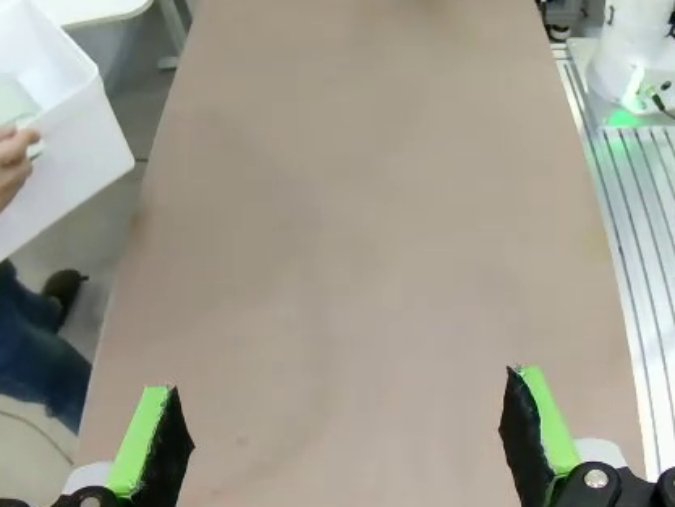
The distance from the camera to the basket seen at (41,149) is 51cm.
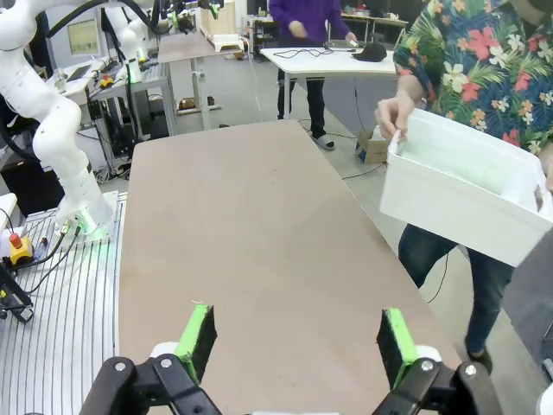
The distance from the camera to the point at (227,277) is 62cm.
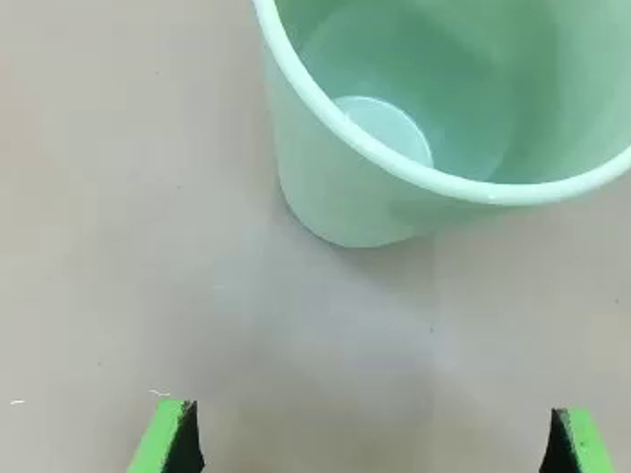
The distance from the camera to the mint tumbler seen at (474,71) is 21cm.
